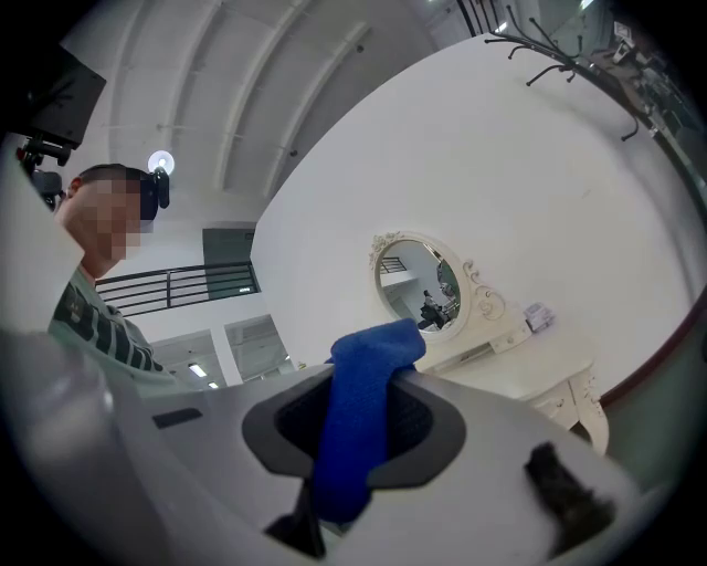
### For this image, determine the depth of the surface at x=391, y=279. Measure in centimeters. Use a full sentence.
Seen from the camera, the surface at x=391, y=279 lies at a depth of 103.0 centimeters.

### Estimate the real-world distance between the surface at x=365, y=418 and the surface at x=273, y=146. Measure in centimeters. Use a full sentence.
The surface at x=365, y=418 and the surface at x=273, y=146 are 599.5 centimeters apart.

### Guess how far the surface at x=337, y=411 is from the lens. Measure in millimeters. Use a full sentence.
From the viewpoint of this photo, the surface at x=337, y=411 is 77 millimeters away.

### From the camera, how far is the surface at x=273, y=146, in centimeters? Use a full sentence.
The camera is separated from the surface at x=273, y=146 by 382.4 centimeters.

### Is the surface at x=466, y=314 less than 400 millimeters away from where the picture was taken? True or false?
False

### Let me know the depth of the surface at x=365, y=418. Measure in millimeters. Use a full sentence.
From where the picture was taken, the surface at x=365, y=418 is about 74 millimeters away.

